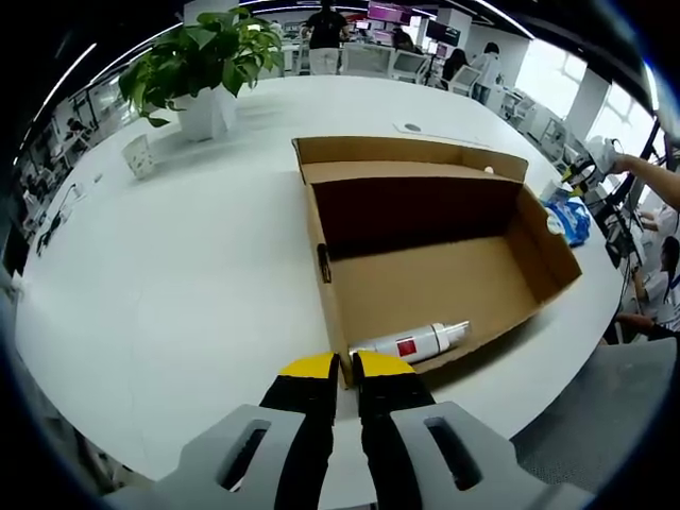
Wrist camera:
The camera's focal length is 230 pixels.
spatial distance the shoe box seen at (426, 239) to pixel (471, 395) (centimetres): 19
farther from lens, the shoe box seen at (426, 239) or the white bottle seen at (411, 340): shoe box
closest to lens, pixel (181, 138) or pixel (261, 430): pixel (261, 430)
